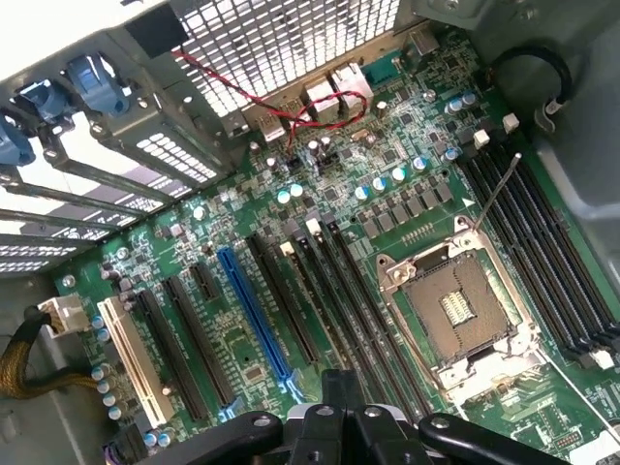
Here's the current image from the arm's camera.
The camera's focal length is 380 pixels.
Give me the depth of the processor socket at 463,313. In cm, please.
24.0
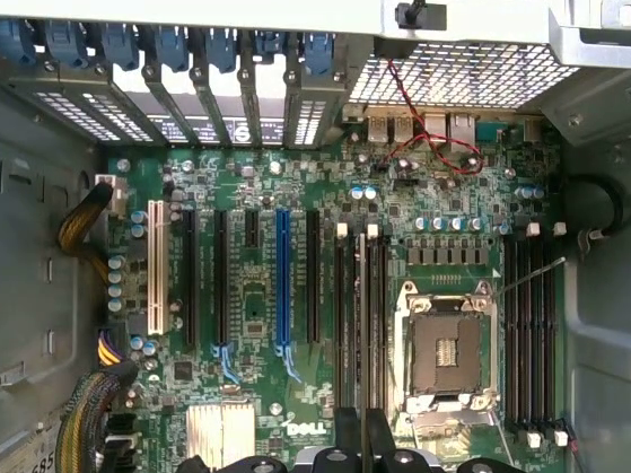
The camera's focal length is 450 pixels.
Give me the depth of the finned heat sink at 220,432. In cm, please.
28.9
